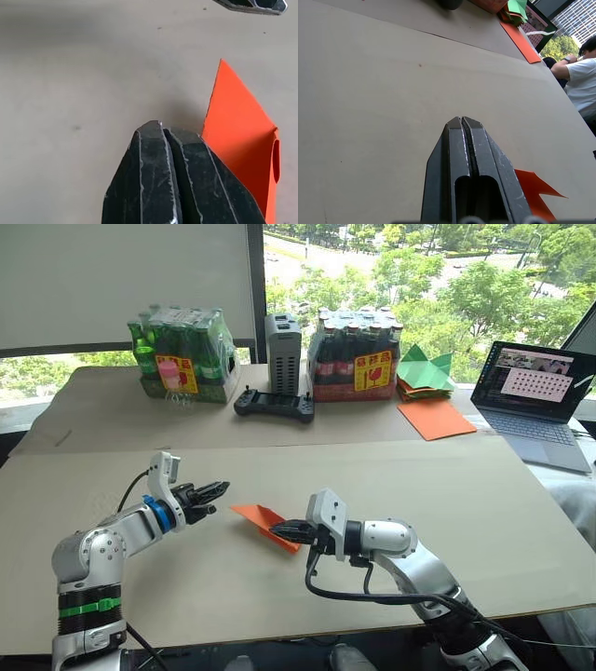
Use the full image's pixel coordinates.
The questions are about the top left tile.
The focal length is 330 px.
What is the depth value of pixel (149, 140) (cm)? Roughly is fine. 8cm.
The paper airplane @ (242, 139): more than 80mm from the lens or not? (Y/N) Y.
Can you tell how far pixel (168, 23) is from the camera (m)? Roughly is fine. 0.27m.
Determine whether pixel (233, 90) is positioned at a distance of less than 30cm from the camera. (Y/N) Y.
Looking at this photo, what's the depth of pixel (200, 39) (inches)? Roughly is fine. 10in.
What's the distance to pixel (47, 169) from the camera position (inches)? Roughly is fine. 7in.
